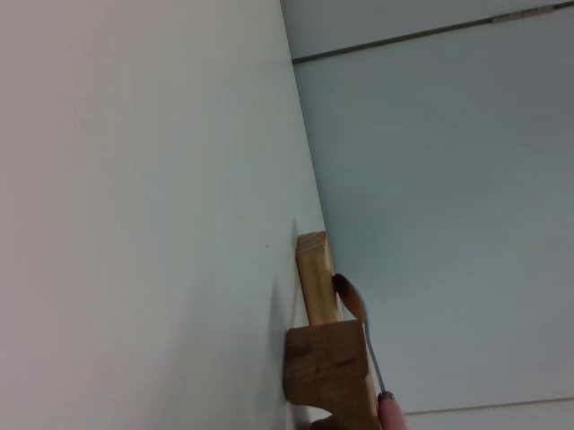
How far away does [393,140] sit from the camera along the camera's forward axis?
0.47 m

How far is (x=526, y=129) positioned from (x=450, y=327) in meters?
0.21

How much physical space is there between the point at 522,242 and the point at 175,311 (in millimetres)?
465

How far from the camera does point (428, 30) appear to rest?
17.08 inches

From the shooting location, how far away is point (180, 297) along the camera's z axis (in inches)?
4.14

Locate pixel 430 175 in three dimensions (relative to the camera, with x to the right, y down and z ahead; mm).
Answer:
(131, -37, 482)

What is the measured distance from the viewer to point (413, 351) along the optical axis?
565 millimetres

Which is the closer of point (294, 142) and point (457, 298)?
point (294, 142)

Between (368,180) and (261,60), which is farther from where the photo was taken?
(368,180)

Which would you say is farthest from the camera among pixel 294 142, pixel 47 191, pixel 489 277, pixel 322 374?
pixel 489 277

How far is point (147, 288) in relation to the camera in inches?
3.60

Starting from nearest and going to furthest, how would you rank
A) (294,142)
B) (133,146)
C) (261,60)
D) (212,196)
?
1. (133,146)
2. (212,196)
3. (261,60)
4. (294,142)

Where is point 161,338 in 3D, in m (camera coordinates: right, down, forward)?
(-0.020, 0.021, 0.094)

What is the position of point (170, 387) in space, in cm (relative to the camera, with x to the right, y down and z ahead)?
(-1.9, 2.9, 9.4)

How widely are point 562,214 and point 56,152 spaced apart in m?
0.50

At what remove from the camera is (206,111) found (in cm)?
14.8

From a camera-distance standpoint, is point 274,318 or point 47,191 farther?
point 274,318

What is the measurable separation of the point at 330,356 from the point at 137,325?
0.11 m

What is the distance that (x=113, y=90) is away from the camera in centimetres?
9.2

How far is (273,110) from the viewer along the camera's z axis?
28.6 centimetres

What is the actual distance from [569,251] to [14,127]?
526 mm

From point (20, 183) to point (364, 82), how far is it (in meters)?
0.42

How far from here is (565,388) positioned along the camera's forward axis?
1.861 feet
